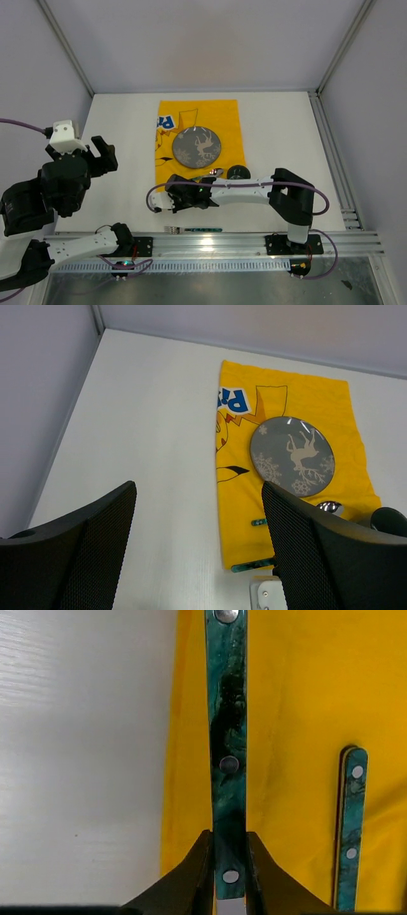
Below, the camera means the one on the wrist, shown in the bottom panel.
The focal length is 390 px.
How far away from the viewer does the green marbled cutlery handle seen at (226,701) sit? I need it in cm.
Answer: 11.8cm
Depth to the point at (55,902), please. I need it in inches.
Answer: 6.8in
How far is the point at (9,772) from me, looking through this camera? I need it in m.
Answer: 0.152m
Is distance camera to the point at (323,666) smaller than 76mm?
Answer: no
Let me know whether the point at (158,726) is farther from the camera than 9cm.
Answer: yes
